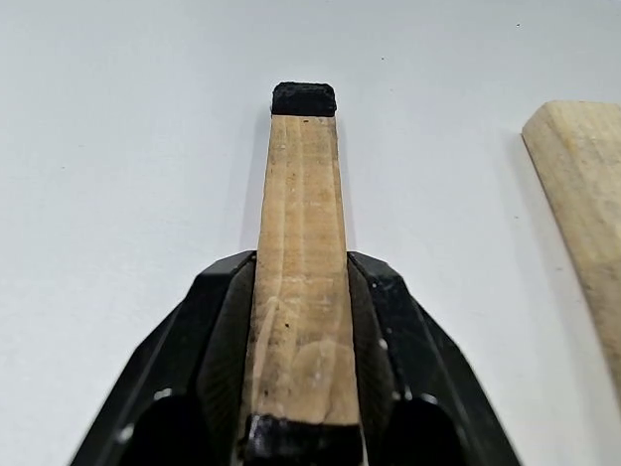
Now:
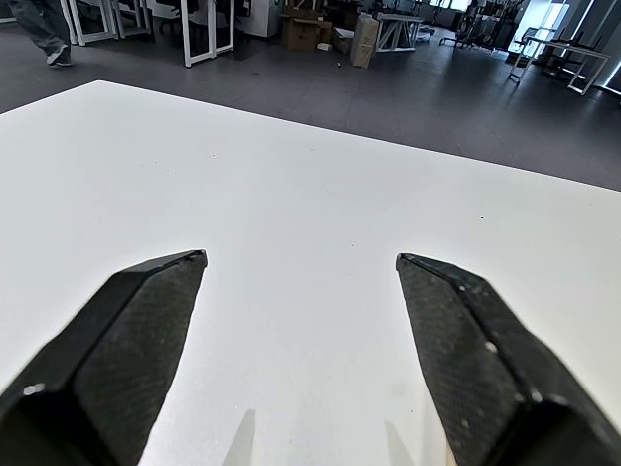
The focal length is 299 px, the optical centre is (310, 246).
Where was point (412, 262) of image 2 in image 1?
on the gripper
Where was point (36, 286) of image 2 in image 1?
out of view
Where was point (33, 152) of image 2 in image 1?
out of view
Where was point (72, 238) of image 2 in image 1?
out of view
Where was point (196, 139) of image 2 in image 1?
out of view
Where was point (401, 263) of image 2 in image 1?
on the gripper
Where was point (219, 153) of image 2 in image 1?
out of view
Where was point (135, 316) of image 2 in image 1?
on the gripper
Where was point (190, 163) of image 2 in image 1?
out of view
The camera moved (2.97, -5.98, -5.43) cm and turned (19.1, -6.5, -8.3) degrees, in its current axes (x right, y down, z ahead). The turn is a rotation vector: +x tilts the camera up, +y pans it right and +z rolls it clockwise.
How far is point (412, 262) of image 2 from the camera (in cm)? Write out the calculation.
Same point in image 1: it moves with the camera, so can't triangulate
Estimated depth ~ 9.1 cm
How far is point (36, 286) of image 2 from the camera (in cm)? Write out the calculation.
Same point in image 1: out of view, so can't triangulate
Estimated depth ~ 17.2 cm
